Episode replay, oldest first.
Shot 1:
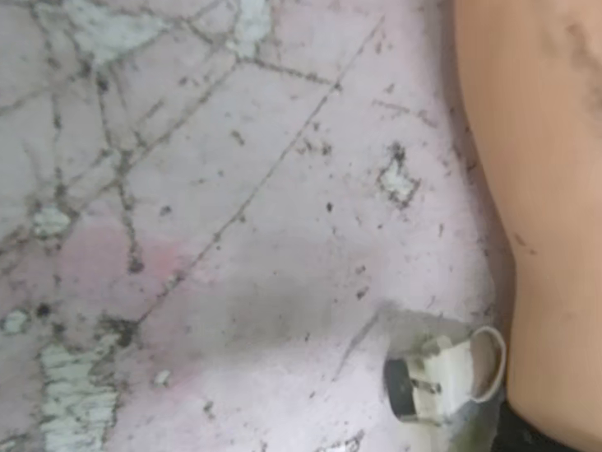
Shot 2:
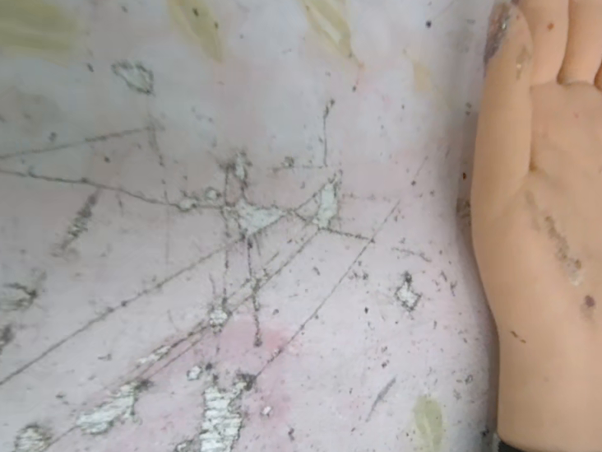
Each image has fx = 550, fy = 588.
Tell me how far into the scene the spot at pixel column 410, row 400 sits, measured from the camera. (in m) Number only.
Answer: 0.200
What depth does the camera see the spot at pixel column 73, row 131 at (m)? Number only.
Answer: 0.148
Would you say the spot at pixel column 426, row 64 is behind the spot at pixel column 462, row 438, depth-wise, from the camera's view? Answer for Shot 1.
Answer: no
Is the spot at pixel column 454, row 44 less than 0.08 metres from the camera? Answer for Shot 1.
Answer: no
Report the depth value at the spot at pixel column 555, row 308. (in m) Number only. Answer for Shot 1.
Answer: 0.117
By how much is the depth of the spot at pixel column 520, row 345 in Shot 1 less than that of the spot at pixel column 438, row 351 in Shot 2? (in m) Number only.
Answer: 0.076
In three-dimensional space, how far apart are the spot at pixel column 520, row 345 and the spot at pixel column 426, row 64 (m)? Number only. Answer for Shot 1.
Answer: 0.065
